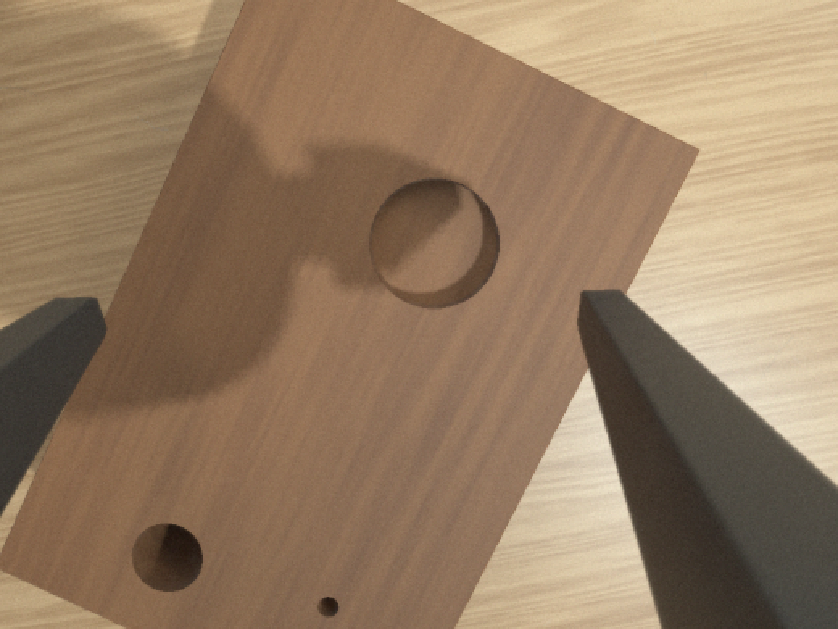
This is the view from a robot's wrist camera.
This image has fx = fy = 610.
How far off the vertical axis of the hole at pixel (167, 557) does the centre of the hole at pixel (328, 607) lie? Approx. 4.4 cm
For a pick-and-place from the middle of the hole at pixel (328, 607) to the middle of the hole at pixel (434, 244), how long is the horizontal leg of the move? Approx. 9.9 cm
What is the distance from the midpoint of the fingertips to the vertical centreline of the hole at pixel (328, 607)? Approx. 8.6 cm
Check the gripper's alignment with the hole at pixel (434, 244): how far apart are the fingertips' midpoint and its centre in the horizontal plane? Approx. 1.9 cm
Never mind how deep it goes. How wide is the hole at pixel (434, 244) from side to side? Approx. 3.3 cm
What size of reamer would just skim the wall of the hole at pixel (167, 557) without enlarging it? Approx. 1.9 cm
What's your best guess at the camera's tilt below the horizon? Approx. 81 degrees
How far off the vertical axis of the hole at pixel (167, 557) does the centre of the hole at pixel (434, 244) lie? Approx. 10.8 cm
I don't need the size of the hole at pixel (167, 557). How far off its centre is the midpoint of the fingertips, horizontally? Approx. 9.0 cm
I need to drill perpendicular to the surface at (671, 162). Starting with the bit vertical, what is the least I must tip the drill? Approx. 0 degrees
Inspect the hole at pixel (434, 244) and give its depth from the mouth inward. Approx. 0.8 cm
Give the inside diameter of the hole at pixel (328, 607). Approx. 0.6 cm
